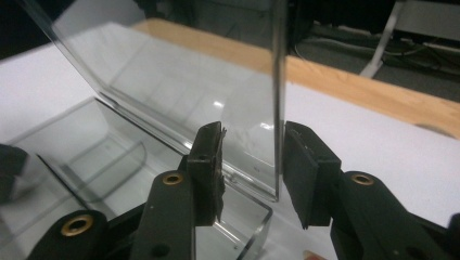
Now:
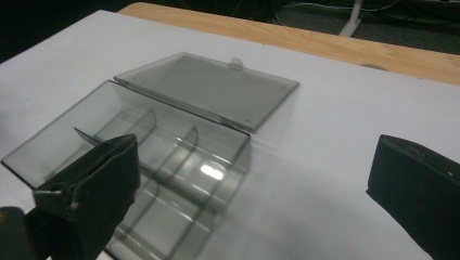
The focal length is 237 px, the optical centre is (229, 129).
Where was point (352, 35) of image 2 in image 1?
[372, 76]
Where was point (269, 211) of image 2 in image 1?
out of view
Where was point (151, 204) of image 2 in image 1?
out of view
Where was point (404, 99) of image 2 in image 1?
out of view
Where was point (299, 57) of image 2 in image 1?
[339, 107]
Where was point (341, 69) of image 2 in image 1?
[395, 130]
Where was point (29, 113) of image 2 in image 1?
out of view
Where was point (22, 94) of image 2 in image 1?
out of view
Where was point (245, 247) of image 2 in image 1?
out of view
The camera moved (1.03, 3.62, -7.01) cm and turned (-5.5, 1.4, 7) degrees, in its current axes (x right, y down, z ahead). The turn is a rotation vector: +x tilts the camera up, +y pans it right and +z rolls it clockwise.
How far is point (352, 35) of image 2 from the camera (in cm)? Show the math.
In image 1: (372, 76)
Lens distortion: small
Corrected for the turn = (372, 76) rotated by (5.5, -1.4, -7) degrees = (359, 35)
Parallax in x = 359 − 352 = 7 px, too small to triangulate
Estimated depth ≈ 143.6 cm
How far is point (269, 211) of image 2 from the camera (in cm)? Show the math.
In image 1: out of view, so can't triangulate
Estimated depth ≈ 19.3 cm
